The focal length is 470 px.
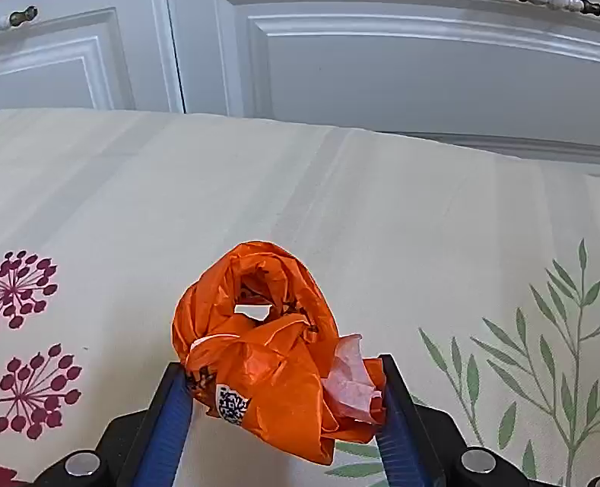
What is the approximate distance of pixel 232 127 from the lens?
30.4cm

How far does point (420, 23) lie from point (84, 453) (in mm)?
462

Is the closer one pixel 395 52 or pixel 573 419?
pixel 573 419

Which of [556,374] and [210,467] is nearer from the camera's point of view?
[210,467]

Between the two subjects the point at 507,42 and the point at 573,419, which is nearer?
the point at 573,419

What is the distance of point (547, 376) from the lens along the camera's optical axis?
0.503 feet

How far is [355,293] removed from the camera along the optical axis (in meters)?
0.188

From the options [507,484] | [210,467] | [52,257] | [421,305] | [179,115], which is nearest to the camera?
[507,484]

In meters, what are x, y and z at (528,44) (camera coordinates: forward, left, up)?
(0.422, -0.244, 0.213)

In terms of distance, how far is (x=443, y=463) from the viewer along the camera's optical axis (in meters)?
0.077

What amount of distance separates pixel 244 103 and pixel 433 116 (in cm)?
20.6

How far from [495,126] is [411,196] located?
1.042ft

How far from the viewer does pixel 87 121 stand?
1.087ft

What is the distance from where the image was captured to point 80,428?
14.1 centimetres

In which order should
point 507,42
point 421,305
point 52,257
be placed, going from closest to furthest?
point 421,305 → point 52,257 → point 507,42

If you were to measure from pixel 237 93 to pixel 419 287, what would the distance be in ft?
1.182

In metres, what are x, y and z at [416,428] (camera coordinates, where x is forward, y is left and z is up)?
(0.085, -0.023, -0.036)

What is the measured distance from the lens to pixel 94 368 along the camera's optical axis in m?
0.161

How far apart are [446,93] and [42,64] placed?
0.439 meters

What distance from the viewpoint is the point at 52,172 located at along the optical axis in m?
0.274

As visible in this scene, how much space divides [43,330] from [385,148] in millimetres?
214

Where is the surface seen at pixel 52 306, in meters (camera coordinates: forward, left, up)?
(0.185, 0.110, -0.028)

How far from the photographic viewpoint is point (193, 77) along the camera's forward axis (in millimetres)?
467
